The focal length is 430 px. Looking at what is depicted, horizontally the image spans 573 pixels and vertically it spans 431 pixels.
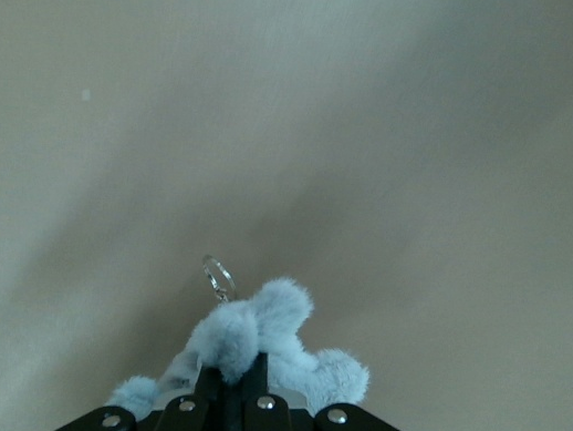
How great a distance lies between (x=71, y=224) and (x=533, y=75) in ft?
0.959

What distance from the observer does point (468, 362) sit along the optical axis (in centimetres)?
29.5

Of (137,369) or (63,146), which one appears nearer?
(63,146)

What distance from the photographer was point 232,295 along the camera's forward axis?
27.7 centimetres

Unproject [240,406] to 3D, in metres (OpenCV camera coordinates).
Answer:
(-0.014, 0.057, 0.127)

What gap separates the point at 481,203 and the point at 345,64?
0.119 metres

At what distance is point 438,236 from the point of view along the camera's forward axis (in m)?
0.274

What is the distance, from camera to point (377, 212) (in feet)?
0.882

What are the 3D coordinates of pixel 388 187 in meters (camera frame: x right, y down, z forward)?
(0.062, -0.017, 0.266)

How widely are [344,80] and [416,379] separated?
8.01 inches

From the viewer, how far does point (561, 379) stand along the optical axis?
0.987ft

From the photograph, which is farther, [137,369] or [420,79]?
[137,369]

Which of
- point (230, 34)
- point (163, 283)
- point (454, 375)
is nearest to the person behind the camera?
point (230, 34)

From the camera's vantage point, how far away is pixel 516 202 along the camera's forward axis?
27.1cm

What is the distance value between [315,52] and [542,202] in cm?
16.7

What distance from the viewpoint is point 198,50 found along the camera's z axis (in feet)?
0.796

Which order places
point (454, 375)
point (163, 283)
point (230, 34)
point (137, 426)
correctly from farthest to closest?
point (454, 375), point (163, 283), point (230, 34), point (137, 426)

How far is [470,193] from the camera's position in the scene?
268 millimetres

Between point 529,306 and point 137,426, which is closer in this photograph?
point 137,426

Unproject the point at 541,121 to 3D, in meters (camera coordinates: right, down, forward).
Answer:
(0.151, -0.056, 0.260)

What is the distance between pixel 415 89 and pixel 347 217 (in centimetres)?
8.5

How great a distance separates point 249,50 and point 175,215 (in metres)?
0.108

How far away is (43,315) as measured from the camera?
27.5 cm
